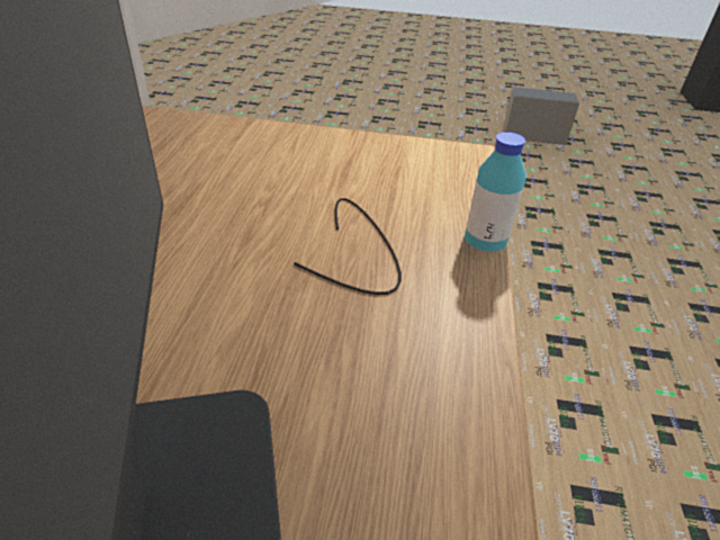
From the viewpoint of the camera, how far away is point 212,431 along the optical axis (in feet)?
1.347

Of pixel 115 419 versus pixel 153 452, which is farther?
pixel 153 452

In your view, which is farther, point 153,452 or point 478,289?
point 478,289

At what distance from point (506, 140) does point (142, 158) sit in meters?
0.363

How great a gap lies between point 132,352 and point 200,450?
111 mm

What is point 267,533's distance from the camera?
0.353 metres

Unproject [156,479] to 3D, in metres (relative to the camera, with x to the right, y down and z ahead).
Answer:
(-0.146, 0.151, 0.378)

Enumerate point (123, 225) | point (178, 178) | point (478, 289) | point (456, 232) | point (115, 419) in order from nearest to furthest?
point (115, 419) < point (123, 225) < point (478, 289) < point (456, 232) < point (178, 178)

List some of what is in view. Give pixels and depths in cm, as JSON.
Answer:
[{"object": "bottle", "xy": [496, 195], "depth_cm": 57.9}]

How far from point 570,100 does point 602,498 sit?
188.7 cm

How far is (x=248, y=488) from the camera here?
376 mm

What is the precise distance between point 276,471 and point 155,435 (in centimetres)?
9.8

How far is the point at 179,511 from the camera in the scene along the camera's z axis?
1.185 feet

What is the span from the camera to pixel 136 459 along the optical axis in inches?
15.32

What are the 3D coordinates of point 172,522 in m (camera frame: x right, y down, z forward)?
(-0.127, 0.171, 0.355)

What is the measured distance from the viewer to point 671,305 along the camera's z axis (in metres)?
1.699

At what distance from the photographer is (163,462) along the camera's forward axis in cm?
38.8

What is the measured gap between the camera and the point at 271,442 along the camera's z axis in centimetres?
40.7
